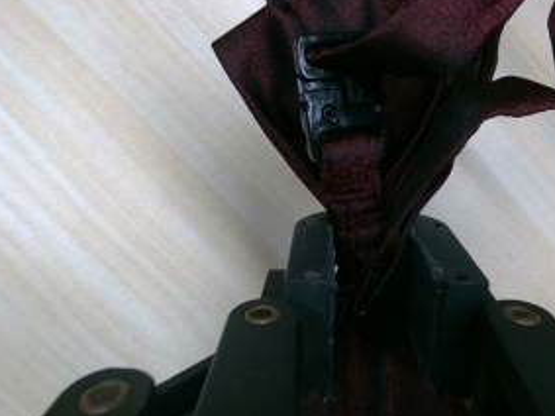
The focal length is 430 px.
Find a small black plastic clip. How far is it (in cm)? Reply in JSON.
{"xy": [342, 106], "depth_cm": 9.1}
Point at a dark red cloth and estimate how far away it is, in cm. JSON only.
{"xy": [428, 44], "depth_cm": 8.1}
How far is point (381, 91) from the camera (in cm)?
9.2
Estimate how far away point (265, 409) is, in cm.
5.1
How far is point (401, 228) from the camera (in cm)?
9.4
